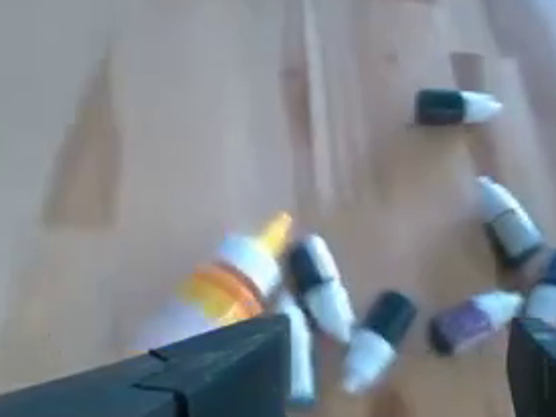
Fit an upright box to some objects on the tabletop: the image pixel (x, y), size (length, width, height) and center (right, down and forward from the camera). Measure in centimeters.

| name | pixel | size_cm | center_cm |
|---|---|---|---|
| small paint bottle | [371, 353] | [4.7, 1.9, 1.6] | [4.1, 6.0, 28.0] |
| small paint bottle | [512, 233] | [4.8, 1.6, 1.9] | [11.2, 0.7, 32.2] |

